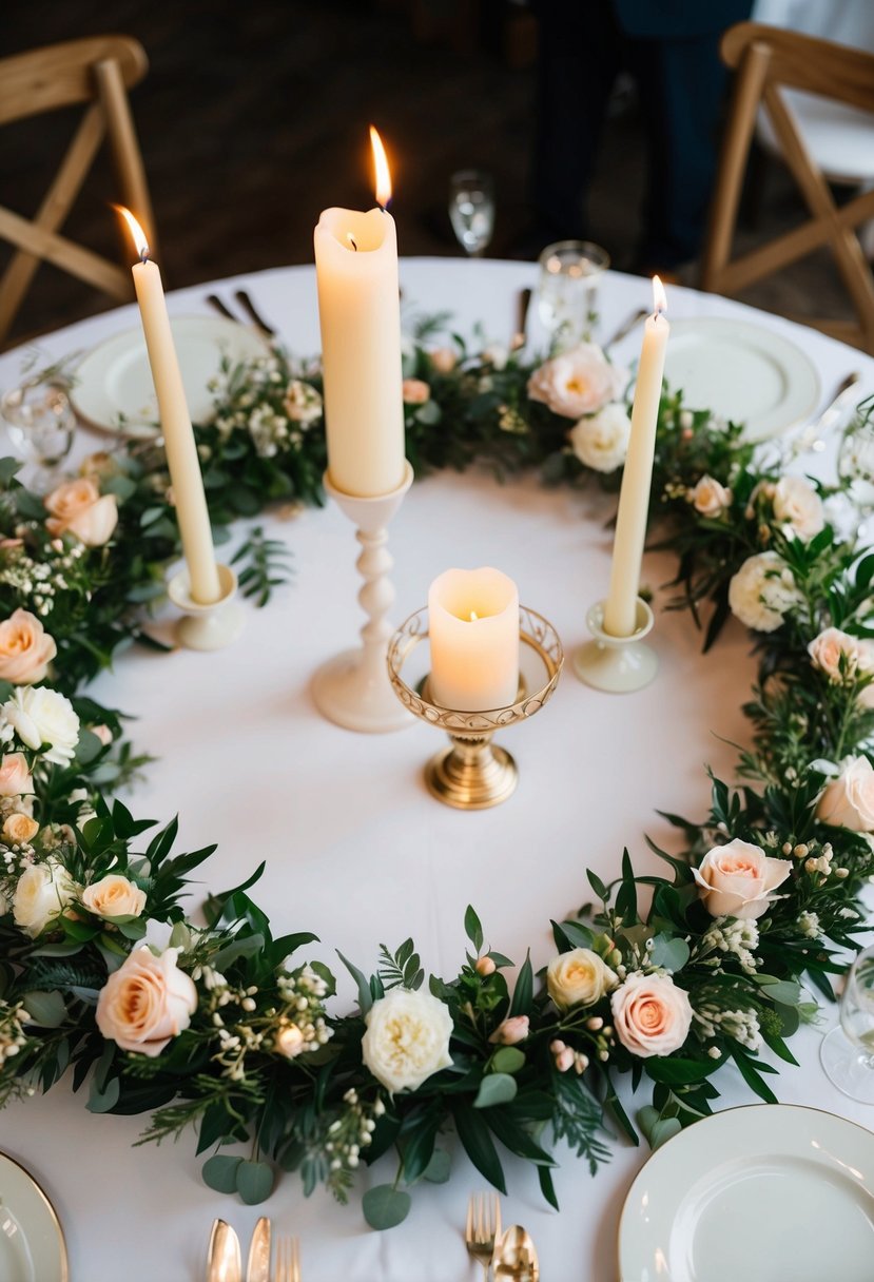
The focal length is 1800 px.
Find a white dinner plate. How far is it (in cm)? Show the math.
Position in the image: (131, 381)
Edges: (75, 407), (259, 334)
Size in pixels = √((259 − 75)² + (407 − 334)²) = 198 px
Physical size ≈ 12.3 cm
Depth = focal length × physical size / size in pixels = 1800 × 12.3 / 198 = 111.8 cm
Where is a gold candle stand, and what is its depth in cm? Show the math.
Position in the image: (476, 731)
Edges: (450, 802), (522, 605)
Size in pixels = √((522 − 450)² + (802 − 605)²) = 210 px
Physical size ≈ 10.3 cm
Depth = focal length × physical size / size in pixels = 1800 × 10.3 / 210 = 88.3 cm
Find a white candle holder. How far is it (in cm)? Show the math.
Position in the image: (367, 663)
Edges: (358, 730), (405, 463)
Size in pixels = √((405 − 358)² + (730 − 463)²) = 271 px
Physical size ≈ 13.9 cm
Depth = focal length × physical size / size in pixels = 1800 × 13.9 / 271 = 92.3 cm
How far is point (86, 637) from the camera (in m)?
0.95
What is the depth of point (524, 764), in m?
0.91
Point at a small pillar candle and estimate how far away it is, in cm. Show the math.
Position in the image: (473, 640)
Edges: (471, 569), (474, 711)
Size in pixels = √((474 − 471)² + (711 − 569)²) = 142 px
Physical size ≈ 6.4 cm
Depth = focal length × physical size / size in pixels = 1800 × 6.4 / 142 = 81.1 cm
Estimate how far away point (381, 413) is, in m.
0.83
